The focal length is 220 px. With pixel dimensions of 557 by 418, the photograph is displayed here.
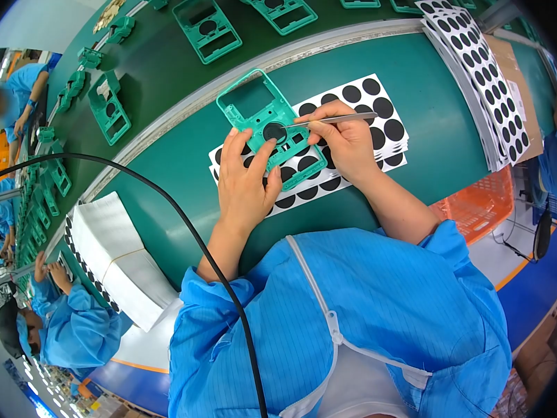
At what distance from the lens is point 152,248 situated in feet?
1.336

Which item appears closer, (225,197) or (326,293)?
(326,293)

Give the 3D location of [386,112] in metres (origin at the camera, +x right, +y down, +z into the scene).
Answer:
(0.168, -0.148, 0.276)

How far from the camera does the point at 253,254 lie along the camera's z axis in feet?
1.207

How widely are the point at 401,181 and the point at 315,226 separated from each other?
159mm

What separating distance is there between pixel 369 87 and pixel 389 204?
0.181 m

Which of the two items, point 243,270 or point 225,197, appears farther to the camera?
point 243,270

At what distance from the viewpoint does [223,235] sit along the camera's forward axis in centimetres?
30.4

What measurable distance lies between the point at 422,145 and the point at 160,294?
0.529m

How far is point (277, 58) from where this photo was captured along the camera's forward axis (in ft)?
0.958

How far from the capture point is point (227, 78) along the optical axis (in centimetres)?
30.8

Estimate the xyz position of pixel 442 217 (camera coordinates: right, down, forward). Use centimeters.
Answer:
(59.0, 2.3, 60.7)

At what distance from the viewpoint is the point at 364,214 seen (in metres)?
0.326

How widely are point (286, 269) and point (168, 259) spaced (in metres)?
0.311

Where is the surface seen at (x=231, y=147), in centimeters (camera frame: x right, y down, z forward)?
(-6.1, -8.0, 26.8)

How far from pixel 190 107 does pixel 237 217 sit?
8.62 inches

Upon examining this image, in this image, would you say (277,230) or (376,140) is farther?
(277,230)

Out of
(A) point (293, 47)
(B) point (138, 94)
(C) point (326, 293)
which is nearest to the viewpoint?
(C) point (326, 293)

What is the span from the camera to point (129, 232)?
37.8cm

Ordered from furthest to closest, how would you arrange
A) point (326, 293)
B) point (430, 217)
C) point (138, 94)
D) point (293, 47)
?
point (138, 94) → point (293, 47) → point (430, 217) → point (326, 293)

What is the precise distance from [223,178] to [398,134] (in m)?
0.271

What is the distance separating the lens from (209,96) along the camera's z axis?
319mm

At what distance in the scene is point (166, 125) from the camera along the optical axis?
341 millimetres
